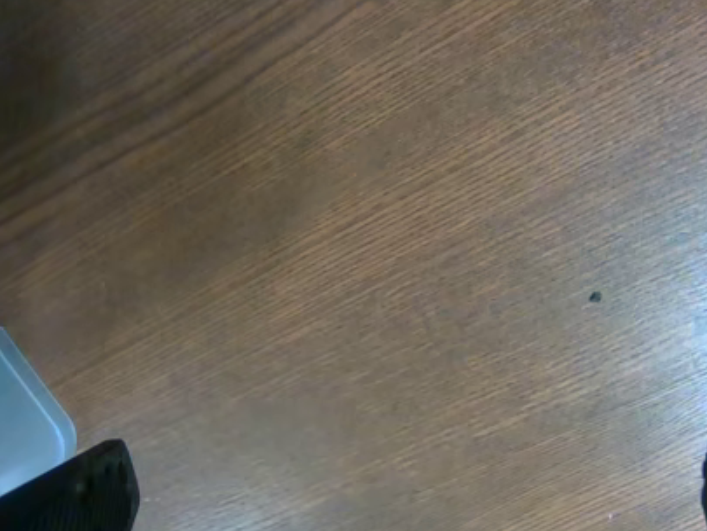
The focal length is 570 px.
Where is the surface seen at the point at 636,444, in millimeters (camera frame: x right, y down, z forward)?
(121, 76, 230)

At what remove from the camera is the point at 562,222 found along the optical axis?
0.731 ft

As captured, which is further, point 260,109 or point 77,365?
point 77,365

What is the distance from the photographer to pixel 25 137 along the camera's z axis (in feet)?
0.881

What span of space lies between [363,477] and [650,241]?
0.162 metres

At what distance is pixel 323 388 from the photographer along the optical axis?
10.10 inches

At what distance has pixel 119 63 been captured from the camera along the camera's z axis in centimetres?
25.3

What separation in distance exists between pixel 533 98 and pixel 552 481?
0.163 meters

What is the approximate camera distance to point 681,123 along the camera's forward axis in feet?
0.680

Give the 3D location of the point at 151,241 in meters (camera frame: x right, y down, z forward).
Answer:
(-0.090, -0.011, 0.263)

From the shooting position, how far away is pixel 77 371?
0.282 meters

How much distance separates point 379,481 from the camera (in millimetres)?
258

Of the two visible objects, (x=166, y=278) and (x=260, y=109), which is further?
(x=166, y=278)

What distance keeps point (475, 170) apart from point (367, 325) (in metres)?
0.081

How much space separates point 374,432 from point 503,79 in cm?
16.1

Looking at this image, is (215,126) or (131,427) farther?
(131,427)

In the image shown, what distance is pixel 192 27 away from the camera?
243 mm

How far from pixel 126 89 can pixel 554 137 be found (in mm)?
183

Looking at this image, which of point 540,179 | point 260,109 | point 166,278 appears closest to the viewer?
point 540,179

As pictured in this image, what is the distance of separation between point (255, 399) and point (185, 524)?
0.077 meters

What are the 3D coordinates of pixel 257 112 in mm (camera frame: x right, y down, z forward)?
(-40, -64, 243)

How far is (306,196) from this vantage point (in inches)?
9.61

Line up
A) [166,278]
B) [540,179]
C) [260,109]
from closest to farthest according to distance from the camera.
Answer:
[540,179]
[260,109]
[166,278]
